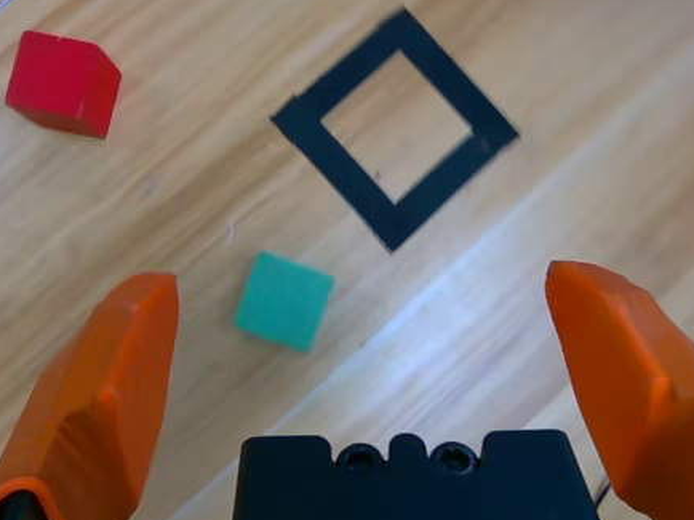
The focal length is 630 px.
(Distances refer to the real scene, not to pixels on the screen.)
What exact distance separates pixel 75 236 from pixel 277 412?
0.487ft

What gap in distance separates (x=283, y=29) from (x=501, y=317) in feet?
0.673

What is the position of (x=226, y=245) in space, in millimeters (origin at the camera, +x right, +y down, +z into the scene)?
(-67, -8, 348)

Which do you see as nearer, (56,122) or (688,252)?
(56,122)

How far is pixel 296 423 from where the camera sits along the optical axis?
34.2 centimetres

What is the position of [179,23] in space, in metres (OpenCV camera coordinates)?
(-0.096, -0.137, 0.357)

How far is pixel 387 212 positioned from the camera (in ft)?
1.161

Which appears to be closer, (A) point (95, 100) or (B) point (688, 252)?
(A) point (95, 100)

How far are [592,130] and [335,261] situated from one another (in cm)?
16.6

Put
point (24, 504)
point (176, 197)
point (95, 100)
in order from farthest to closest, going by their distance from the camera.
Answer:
point (176, 197), point (95, 100), point (24, 504)

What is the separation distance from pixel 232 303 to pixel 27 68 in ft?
0.525

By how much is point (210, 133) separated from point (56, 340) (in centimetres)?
14.2

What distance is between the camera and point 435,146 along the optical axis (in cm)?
35.8

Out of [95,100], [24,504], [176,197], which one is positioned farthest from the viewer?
[176,197]

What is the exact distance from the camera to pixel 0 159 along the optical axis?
346 millimetres

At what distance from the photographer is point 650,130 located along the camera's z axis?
1.198 ft

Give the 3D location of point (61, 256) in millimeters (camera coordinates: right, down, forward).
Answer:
(-159, -2, 343)

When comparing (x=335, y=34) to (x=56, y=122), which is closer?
(x=56, y=122)

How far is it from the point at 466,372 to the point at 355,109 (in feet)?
0.523

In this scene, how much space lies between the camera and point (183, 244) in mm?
347

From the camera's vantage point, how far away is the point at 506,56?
36.5 cm

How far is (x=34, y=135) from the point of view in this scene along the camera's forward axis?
34.8 centimetres

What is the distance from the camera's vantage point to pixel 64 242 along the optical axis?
0.344 meters
